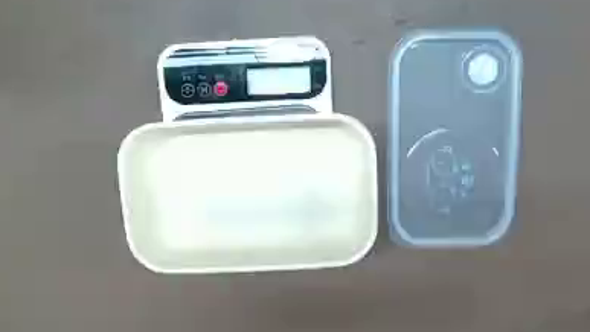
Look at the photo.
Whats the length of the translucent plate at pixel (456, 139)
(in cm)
About 19.2 cm
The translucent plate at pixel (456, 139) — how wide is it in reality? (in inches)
About 4.6 in
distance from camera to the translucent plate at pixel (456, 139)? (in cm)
About 53.0 cm
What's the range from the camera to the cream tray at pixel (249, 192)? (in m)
About 0.503 m
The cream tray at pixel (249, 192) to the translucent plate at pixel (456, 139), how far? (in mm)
About 192 mm
